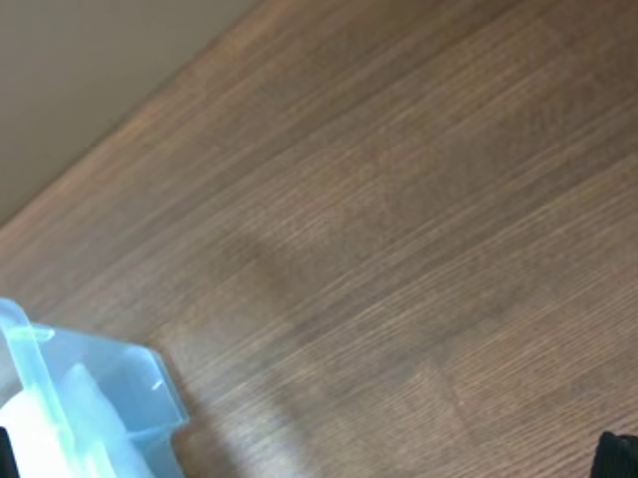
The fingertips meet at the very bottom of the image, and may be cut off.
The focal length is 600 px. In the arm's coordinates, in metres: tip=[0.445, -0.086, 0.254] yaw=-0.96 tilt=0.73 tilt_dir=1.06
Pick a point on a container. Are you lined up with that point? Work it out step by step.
Container: pixel (76, 388)
Where the gripper would land, going straight down: (491, 396)
Gap right in the image ≈ -0.197 m
Gap up in the image ≈ 0.005 m
Image right, in the arm's axes = (cos(yaw), sin(yaw)) = (cos(-0.96), sin(-0.96)) = (0.574, -0.819)
Image up, in the arm's axes = (-sin(yaw), cos(yaw)) = (0.819, 0.574)
Move = gap right × image right + gap up × image up = -0.197 × (0.574, -0.819) + 0.005 × (0.819, 0.574) = (-0.109, 0.164) m
New position = tip + move = (0.445, -0.086) + (-0.109, 0.164) = (0.336, 0.078) m
Length of the move = √((-0.109)² + 0.164²) = 0.197 m
Lined up (within 0.02 m)? 0.197 ≥ 0.02, so no
